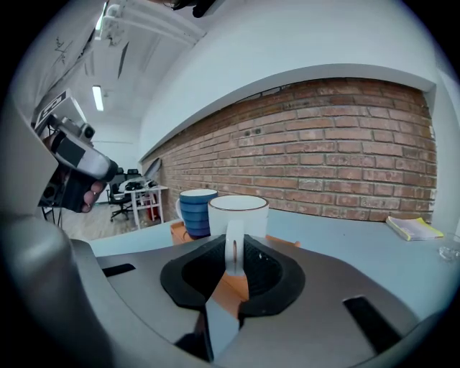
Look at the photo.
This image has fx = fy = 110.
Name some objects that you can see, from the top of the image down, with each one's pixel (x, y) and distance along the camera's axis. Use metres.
1. white desk: [158, 189], 1.332 m
2. blue mug: [191, 206], 0.177 m

